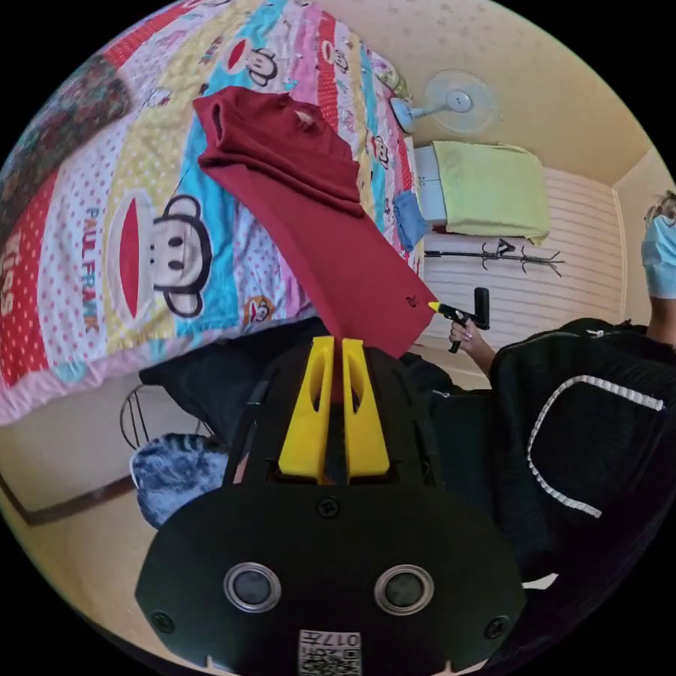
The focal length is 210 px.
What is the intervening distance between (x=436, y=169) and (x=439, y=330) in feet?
6.00

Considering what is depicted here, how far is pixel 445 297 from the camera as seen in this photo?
2247 mm

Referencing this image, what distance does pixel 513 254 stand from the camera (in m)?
1.56

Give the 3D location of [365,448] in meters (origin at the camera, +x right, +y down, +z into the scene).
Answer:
(0.010, 0.038, 0.066)

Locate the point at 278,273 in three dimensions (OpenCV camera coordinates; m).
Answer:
(-0.114, -0.125, 0.386)

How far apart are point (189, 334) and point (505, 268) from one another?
259.0 cm

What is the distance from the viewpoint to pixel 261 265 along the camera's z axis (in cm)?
36.0

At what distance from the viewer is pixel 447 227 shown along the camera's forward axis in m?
1.75

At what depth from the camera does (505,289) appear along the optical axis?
1.82 metres

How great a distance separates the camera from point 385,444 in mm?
67

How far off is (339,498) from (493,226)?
2.33 metres

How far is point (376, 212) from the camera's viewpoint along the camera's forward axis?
2.247ft

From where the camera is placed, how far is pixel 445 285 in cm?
220.0

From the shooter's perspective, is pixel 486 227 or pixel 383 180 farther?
pixel 486 227

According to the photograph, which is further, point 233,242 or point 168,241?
point 233,242

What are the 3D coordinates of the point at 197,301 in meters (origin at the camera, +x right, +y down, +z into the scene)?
(-0.207, -0.055, 0.268)

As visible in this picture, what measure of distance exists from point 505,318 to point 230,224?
2615 mm

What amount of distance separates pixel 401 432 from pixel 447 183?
2.27 m

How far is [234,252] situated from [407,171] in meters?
1.05

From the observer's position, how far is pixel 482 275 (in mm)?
1918

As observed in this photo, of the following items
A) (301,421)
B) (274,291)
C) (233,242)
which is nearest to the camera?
(301,421)

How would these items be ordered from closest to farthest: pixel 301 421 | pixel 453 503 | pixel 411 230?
pixel 453 503, pixel 301 421, pixel 411 230

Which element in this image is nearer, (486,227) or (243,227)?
(243,227)
